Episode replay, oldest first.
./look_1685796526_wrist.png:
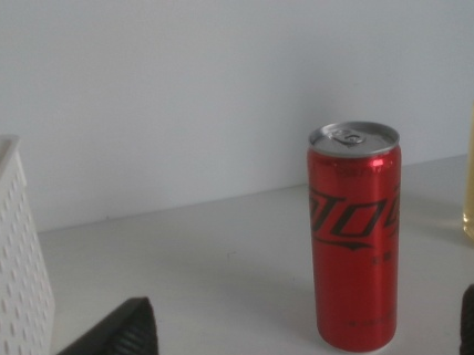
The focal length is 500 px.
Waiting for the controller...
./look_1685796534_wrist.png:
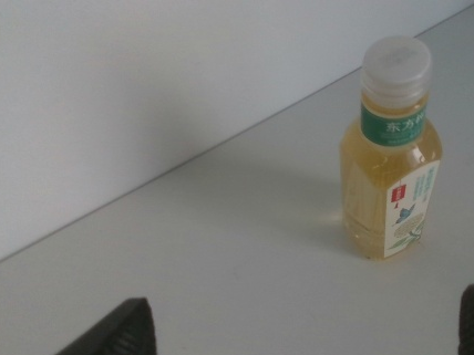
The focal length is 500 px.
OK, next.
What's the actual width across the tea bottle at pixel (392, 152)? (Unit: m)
0.069 m
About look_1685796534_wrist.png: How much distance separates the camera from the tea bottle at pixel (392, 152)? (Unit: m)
0.325 m
